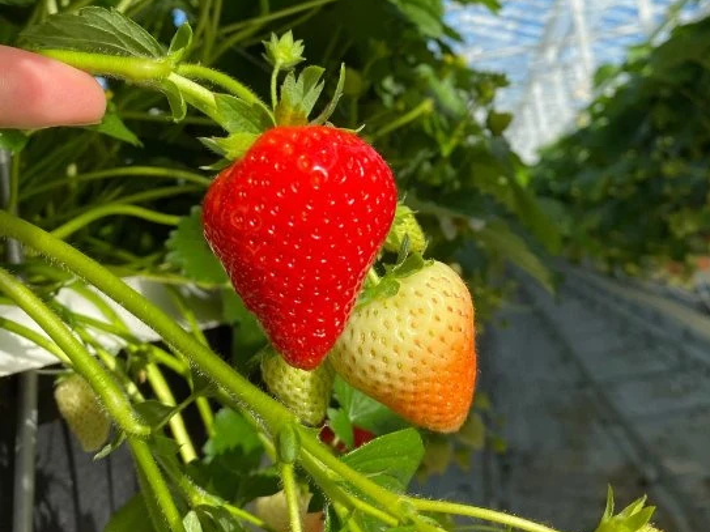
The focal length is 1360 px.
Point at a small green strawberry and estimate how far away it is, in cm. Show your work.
Location: (415, 349)
Opposite edges: (415, 424), (416, 271)
Apparent size = √((416 - 415)² + (424 - 271)²) = 153 px
Actual size ≈ 3.0 cm
Distance = focal length × actual size / apparent size = 1360 × 3.0 / 153 = 26.7 cm
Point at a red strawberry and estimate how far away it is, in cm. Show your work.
Location: (300, 233)
Opposite edges: (289, 361), (310, 126)
Apparent size = √((310 - 289)² + (361 - 126)²) = 236 px
Actual size ≈ 4.3 cm
Distance = focal length × actual size / apparent size = 1360 × 4.3 / 236 = 24.8 cm
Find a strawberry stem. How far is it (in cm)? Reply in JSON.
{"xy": [510, 523], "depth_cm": 25.1}
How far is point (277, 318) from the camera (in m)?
0.249
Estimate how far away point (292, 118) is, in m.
0.255
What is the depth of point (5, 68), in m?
0.224
